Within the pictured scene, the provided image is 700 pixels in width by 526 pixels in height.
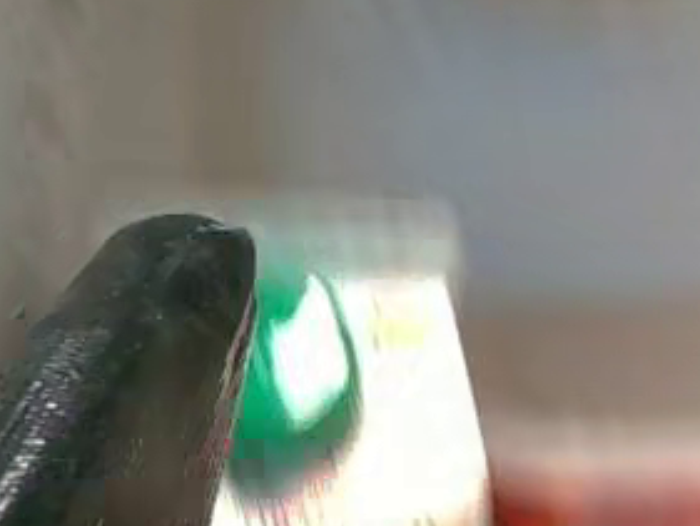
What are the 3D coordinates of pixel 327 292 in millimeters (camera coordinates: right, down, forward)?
(-3, 5, 179)

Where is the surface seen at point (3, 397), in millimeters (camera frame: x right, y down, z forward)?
(-22, 9, 71)

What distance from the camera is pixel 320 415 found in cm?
16.7

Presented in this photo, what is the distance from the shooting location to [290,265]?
0.596ft

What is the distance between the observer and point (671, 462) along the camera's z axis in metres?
0.22

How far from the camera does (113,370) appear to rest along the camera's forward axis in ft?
0.24

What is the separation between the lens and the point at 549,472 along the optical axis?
0.689ft

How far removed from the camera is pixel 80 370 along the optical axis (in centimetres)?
7.1

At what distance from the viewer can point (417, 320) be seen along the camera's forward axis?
189 millimetres

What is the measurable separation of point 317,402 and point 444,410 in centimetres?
2.7

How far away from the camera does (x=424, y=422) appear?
7.08 inches

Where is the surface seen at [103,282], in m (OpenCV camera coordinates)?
(-0.019, 0.001, 0.083)

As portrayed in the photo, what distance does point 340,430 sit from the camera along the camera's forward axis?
16.9 centimetres
